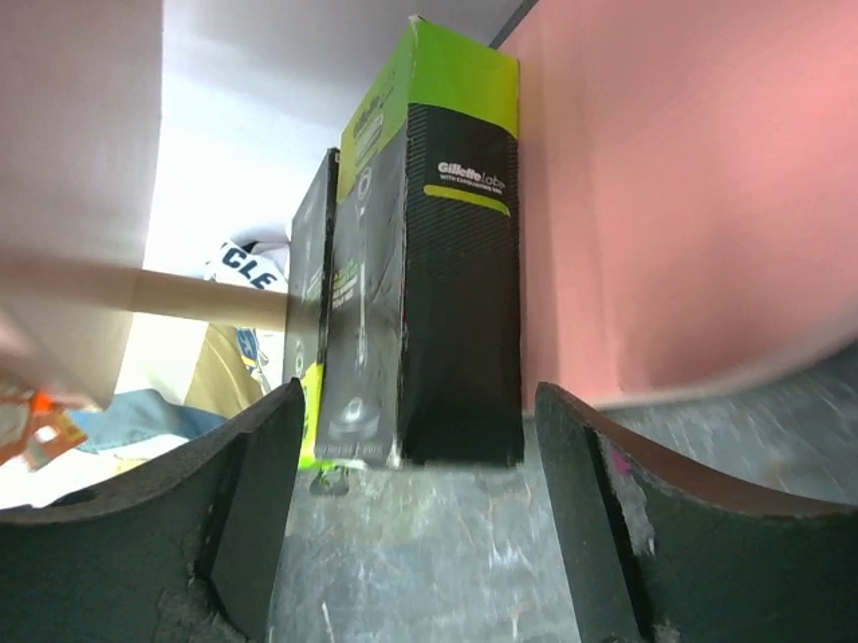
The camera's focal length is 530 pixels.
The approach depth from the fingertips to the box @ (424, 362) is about 3 centimeters.
